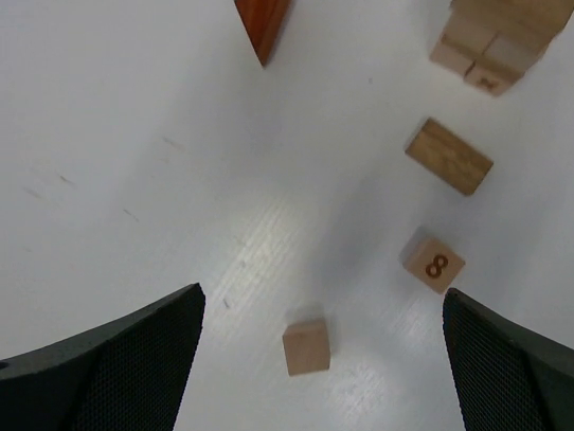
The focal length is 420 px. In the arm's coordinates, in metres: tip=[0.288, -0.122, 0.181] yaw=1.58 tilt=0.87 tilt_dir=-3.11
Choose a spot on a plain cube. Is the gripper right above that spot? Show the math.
Plain cube: pixel (304, 339)
Spot straight below the gripper: (337, 265)
Offset right in the picture ≈ -0.022 m
Offset up in the picture ≈ -0.051 m
Picture right, in the arm's axes = (cos(yaw), sin(yaw)) = (cos(1.58), sin(1.58)) = (-0.009, 1.000)
Picture up, in the arm's axes = (-sin(yaw), cos(yaw)) = (-1.000, -0.009)
Move = offset right * picture right + offset up * picture up = -0.022 * (-0.009, 1.000) + (-0.051) * (-1.000, -0.009) = (0.051, -0.022) m
Target = tip + move = (0.288, -0.122) + (0.051, -0.022) = (0.339, -0.144) m
Distance to move = sqrt(0.051^2 + (-0.022)^2) = 0.056 m
Lined up (within 0.02 m)? 0.056 >= 0.02, so no
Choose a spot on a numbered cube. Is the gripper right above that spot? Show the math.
Numbered cube: pixel (434, 264)
Spot straight below the gripper: (337, 265)
Offset right in the picture ≈ 0.070 m
Offset up in the picture ≈ 0.004 m
Picture right, in the arm's axes = (cos(yaw), sin(yaw)) = (cos(1.58), sin(1.58)) = (-0.009, 1.000)
Picture up, in the arm's axes = (-sin(yaw), cos(yaw)) = (-1.000, -0.009)
Move = offset right * picture right + offset up * picture up = 0.070 * (-0.009, 1.000) + 0.004 * (-1.000, -0.009) = (-0.005, 0.070) m
Target = tip + move = (0.288, -0.122) + (-0.005, 0.070) = (0.283, -0.052) m
Distance to move = sqrt((-0.005)^2 + 0.070^2) = 0.070 m
Lined up (within 0.02 m)? 0.070 >= 0.02, so no
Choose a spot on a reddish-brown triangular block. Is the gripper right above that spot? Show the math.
Reddish-brown triangular block: pixel (262, 7)
Spot straight below the gripper: (337, 265)
Offset right in the picture ≈ -0.053 m
Offset up in the picture ≈ 0.183 m
Picture right, in the arm's axes = (cos(yaw), sin(yaw)) = (cos(1.58), sin(1.58)) = (-0.009, 1.000)
Picture up, in the arm's axes = (-sin(yaw), cos(yaw)) = (-1.000, -0.009)
Move = offset right * picture right + offset up * picture up = -0.053 * (-0.009, 1.000) + 0.183 * (-1.000, -0.009) = (-0.183, -0.055) m
Target = tip + move = (0.288, -0.122) + (-0.183, -0.055) = (0.105, -0.177) m
Distance to move = sqrt((-0.183)^2 + (-0.055)^2) = 0.191 m
Lined up (within 0.02 m)? 0.191 >= 0.02, so no
